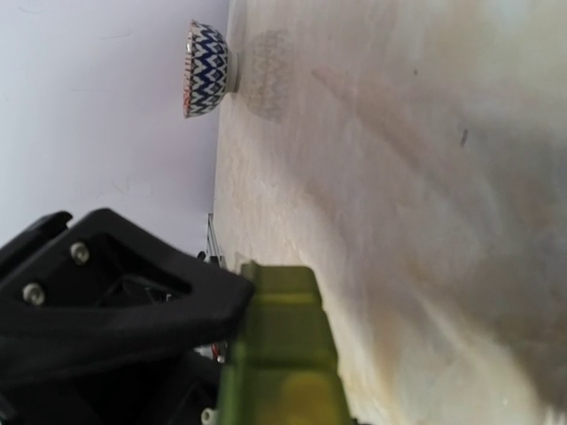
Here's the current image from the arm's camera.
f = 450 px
- the spot at pixel x=394, y=243/the spot at pixel x=334, y=198 closer to camera: the spot at pixel x=394, y=243
- range to the spot at pixel x=490, y=289: 11.1 centimeters
- lens-to-spot at pixel x=31, y=206 distance: 69.3 centimeters
- real distance the spot at pixel x=334, y=198 to the spot at pixel x=490, y=289: 11.5 centimeters
- camera-to-spot at pixel x=528, y=172 distance: 9.8 centimeters
